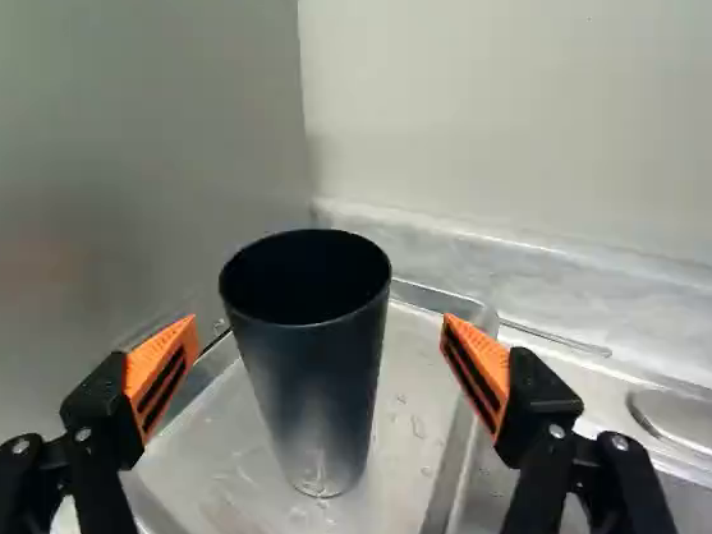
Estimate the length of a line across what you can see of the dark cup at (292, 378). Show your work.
Real span ≈ 16.0 cm
Edge pixels: (282, 470), (310, 229)
Span in pixels = √((310 − 282)² + (470 − 229)²) = 243 px
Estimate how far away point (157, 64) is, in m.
0.20
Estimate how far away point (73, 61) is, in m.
0.16
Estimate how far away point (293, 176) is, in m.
0.35
